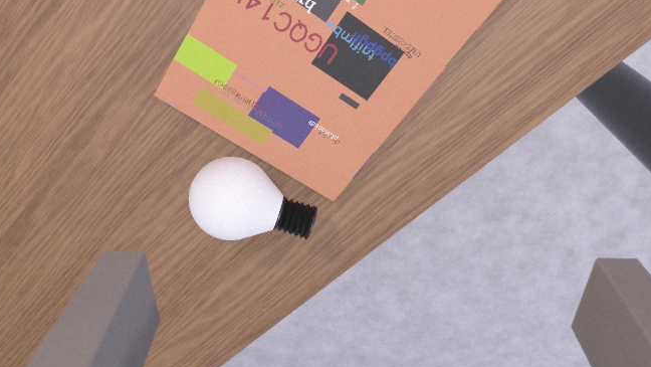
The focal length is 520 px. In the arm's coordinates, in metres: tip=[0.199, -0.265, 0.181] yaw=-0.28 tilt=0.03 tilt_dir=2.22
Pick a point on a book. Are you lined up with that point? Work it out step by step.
Book: pixel (336, 37)
Spot straight below the gripper: (356, 32)
Gap right in the picture ≈ -0.012 m
Gap up in the picture ≈ -0.004 m
Picture right, in the arm's axes = (cos(yaw), sin(yaw)) = (cos(-0.28), sin(-0.28)) = (0.961, -0.276)
Picture up, in the arm's axes = (-sin(yaw), cos(yaw)) = (0.276, 0.961)
Move = gap right · picture right + gap up · picture up = -0.012 · (0.961, -0.276) + (-0.004) · (0.276, 0.961) = (-0.013, -0.001) m
Target = tip + move = (0.199, -0.265) + (-0.013, -0.001) = (0.186, -0.266) m
Distance to move = √((-0.013)² + (-0.001)²) = 0.013 m
Lined up (within 0.02 m)? 0.013 < 0.02, so yes
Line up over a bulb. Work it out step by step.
Bulb: pixel (244, 202)
Spot straight below the gripper: (356, 32)
Gap right in the picture ≈ -0.069 m
Gap up in the picture ≈ -0.102 m
Picture right, in the arm's axes = (cos(yaw), sin(yaw)) = (cos(-0.28), sin(-0.28)) = (0.961, -0.276)
Picture up, in the arm's axes = (-sin(yaw), cos(yaw)) = (0.276, 0.961)
Move = gap right · picture right + gap up · picture up = -0.069 · (0.961, -0.276) + (-0.102) · (0.276, 0.961) = (-0.094, -0.079) m
Target = tip + move = (0.199, -0.265) + (-0.094, -0.079) = (0.105, -0.344) m
Distance to move = √((-0.094)² + (-0.079)²) = 0.123 m
Lined up already (within 0.02 m)? 0.123 ≥ 0.02, so no
